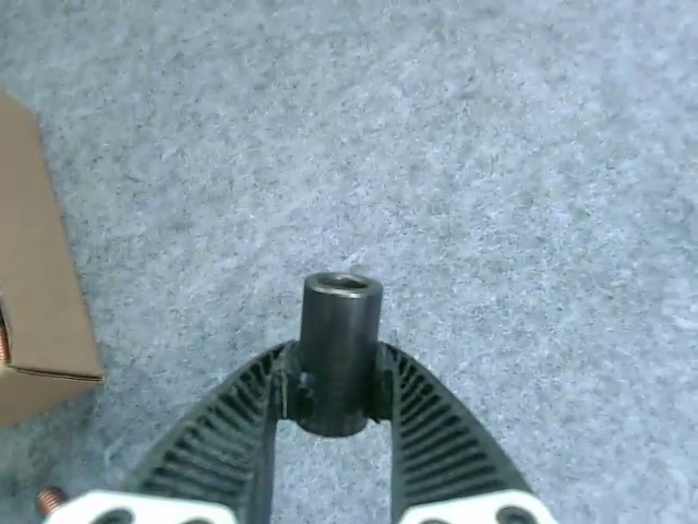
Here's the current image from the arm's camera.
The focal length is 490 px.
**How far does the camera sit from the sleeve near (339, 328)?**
11.4 cm

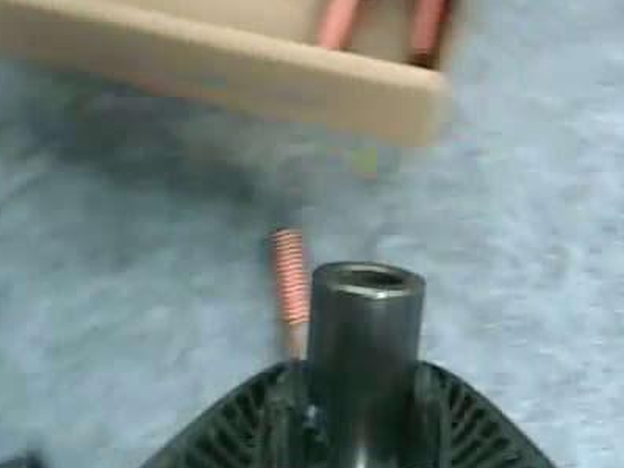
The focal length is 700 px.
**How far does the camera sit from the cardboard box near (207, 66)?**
17.9 cm

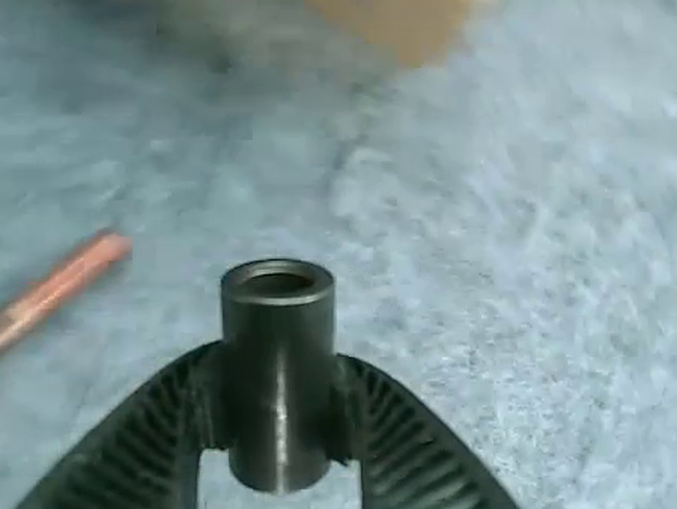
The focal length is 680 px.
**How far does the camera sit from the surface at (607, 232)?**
19.2 cm

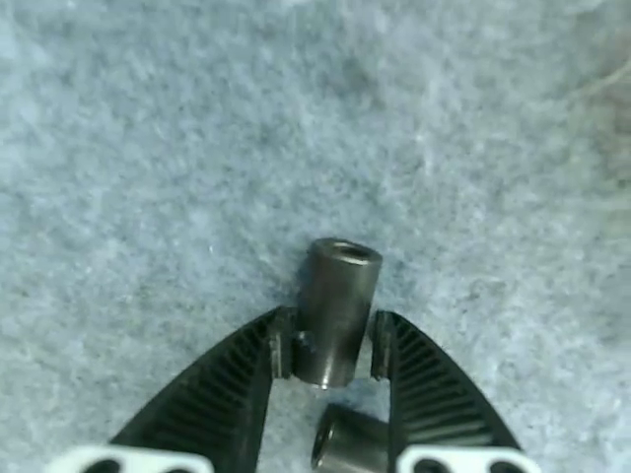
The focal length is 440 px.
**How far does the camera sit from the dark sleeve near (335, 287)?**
10.3 cm

